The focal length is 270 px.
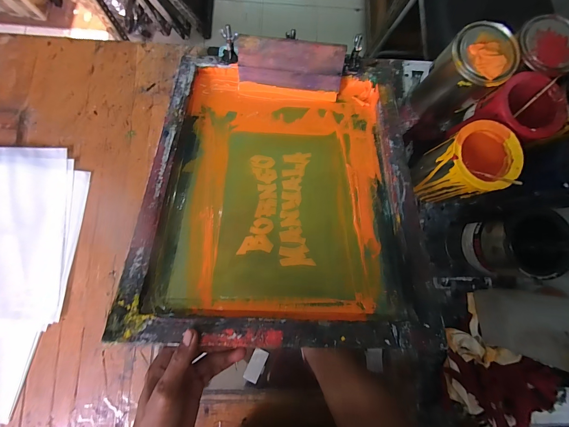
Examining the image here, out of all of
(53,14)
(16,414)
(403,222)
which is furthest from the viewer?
(53,14)

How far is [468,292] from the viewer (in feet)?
1.723

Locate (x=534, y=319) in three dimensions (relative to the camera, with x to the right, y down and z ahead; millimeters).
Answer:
(382, 162, 418)

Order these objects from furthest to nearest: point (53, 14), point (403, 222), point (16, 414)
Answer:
point (53, 14)
point (16, 414)
point (403, 222)

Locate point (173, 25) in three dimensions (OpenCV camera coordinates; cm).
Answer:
(-52.9, -89.4, 129.8)

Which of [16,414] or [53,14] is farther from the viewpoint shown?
[53,14]

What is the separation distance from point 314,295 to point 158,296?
21.0 cm

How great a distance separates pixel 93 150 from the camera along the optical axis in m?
0.520

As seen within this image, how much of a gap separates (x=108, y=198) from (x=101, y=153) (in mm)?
88

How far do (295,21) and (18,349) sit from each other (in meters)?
1.605

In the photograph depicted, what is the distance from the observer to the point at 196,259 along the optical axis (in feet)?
1.278

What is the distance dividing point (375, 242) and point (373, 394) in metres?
0.207

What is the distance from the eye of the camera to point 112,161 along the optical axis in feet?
1.719

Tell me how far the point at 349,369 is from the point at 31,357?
1.733ft

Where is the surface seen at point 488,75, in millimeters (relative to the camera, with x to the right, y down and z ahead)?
(317, -213, 424)

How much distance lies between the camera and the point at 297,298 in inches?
14.75

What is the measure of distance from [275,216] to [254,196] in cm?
4.8

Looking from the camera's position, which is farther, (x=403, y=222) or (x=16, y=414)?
(x=16, y=414)

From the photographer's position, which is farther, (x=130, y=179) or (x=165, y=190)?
(x=130, y=179)

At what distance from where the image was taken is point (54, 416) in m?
0.456

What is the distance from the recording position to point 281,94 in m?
0.527

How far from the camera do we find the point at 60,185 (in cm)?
50.2

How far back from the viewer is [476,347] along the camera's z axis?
47.0cm
